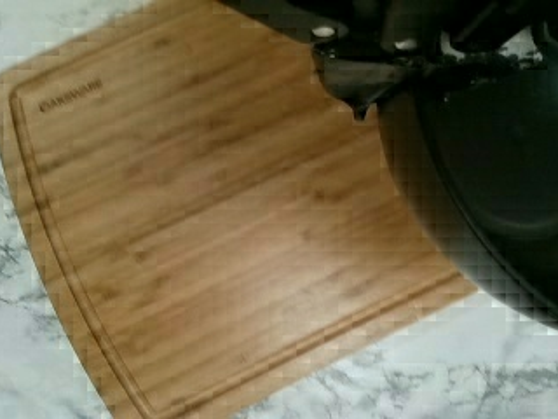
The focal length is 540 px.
How far does the point at (x=300, y=192) lie from the point of view of this shot (centimeters)? Answer: approx. 39.5 cm
How much distance separates the camera from the point at (x=328, y=201) (centimeters)? Answer: approx. 39.4 cm
Estimate how far from the lens the point at (x=299, y=393) is. (in centimeters) Answer: approx. 39.4 cm
